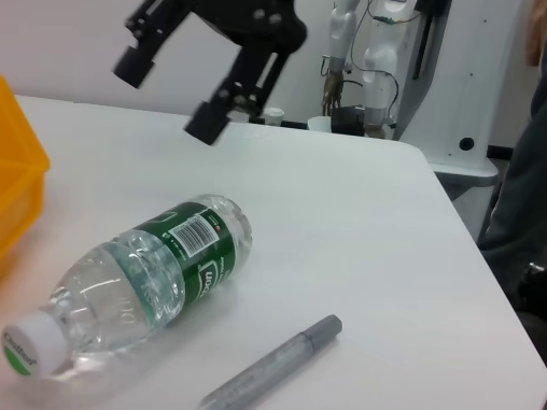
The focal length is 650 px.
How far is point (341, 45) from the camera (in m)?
2.313
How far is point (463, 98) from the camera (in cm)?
201.5
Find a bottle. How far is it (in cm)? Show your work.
Position in the image: (121, 294)
Endpoints: (101, 245), (152, 332)
Apparent size = sqrt((152 - 101)^2 + (332 - 245)^2) = 101 px
Actual size: about 5.6 cm
Distance from the camera = focal length * actual size / apparent size = 650 * 5.6 / 101 = 36.0 cm
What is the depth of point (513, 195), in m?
1.627
